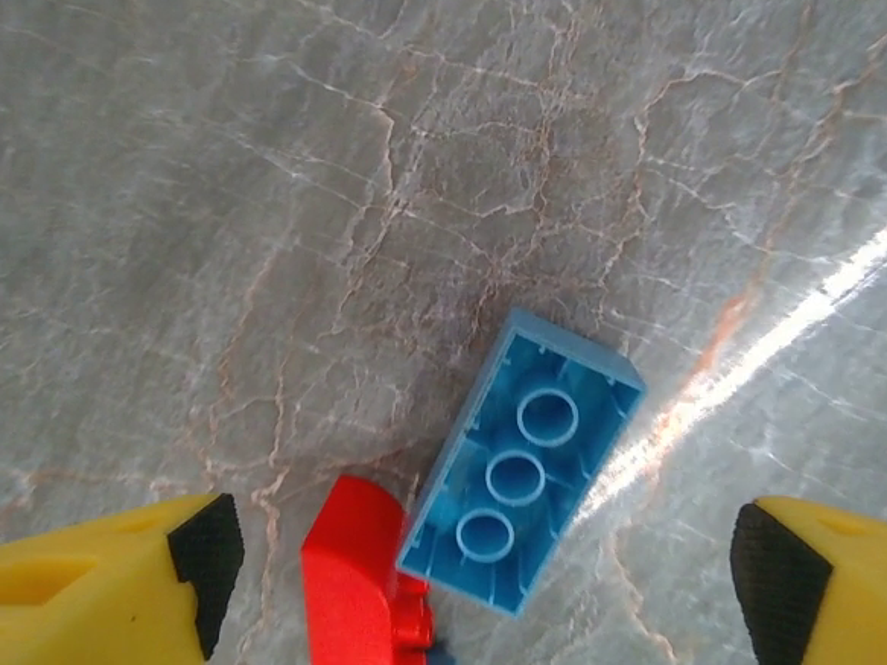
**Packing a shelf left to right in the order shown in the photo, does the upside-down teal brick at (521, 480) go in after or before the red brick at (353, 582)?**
After.

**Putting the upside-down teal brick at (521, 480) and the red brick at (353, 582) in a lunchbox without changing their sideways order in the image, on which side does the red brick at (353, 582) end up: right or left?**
Left.

